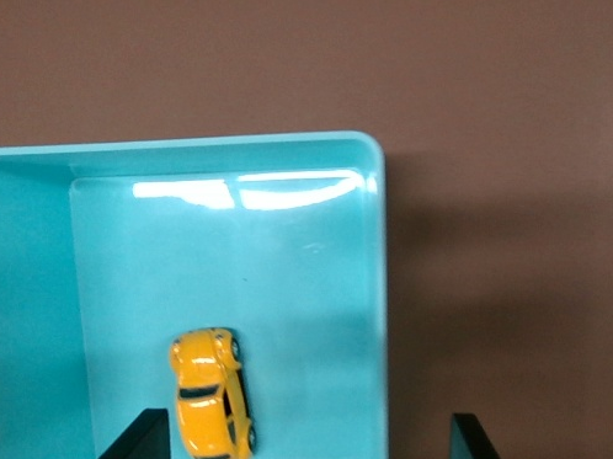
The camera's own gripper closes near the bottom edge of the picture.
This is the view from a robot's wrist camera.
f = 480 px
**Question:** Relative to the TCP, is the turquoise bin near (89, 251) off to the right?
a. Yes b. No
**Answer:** b. No

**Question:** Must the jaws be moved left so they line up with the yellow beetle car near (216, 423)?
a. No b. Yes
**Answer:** b. Yes

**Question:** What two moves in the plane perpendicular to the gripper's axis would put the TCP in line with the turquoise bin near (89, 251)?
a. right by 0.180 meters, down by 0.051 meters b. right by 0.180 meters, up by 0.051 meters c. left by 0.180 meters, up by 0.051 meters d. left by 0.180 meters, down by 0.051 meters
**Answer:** c. left by 0.180 meters, up by 0.051 meters

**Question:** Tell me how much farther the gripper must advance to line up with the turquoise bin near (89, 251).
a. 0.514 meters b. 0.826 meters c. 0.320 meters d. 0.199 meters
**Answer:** d. 0.199 meters

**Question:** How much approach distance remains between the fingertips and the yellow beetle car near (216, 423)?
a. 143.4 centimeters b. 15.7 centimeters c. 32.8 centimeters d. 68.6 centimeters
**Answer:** b. 15.7 centimeters

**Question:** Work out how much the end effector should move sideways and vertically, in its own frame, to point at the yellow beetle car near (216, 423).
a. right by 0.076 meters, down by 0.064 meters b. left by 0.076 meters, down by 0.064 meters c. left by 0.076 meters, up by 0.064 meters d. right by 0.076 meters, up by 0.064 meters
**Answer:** b. left by 0.076 meters, down by 0.064 meters

